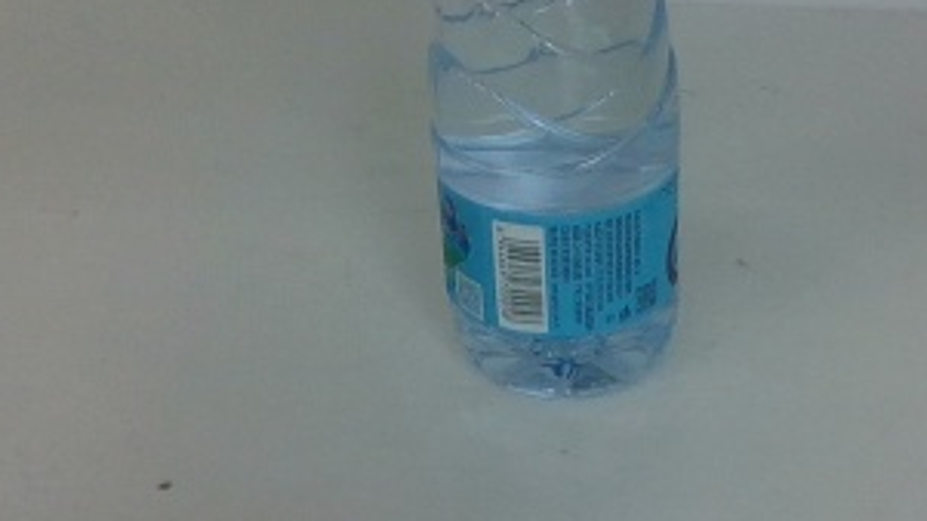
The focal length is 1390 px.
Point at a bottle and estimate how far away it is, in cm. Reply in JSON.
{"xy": [549, 47], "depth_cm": 33.2}
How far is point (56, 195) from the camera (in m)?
0.50
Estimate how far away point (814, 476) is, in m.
0.37
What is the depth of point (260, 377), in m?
0.41
